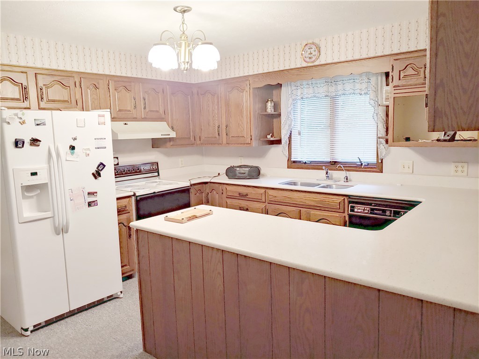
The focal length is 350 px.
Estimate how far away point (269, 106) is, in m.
4.071
